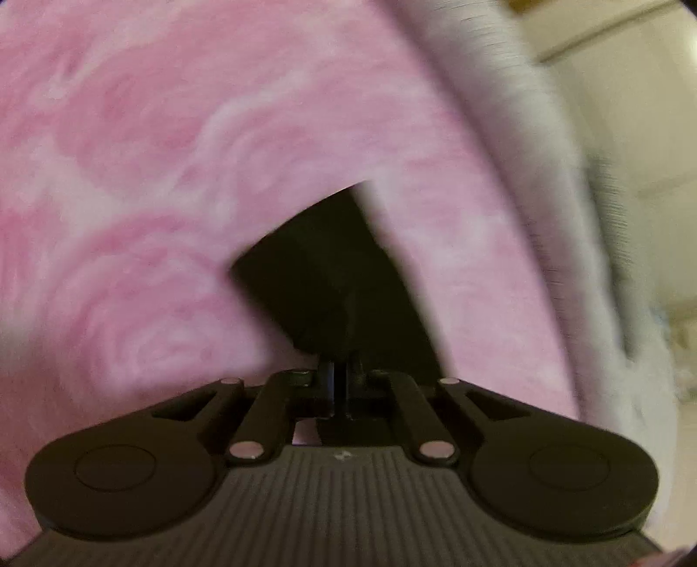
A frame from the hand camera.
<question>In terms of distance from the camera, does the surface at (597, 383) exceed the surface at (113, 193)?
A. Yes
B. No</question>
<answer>A.</answer>
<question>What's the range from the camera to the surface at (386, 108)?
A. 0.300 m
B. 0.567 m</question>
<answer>A.</answer>
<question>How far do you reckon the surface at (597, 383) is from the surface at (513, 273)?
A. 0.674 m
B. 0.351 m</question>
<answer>B.</answer>
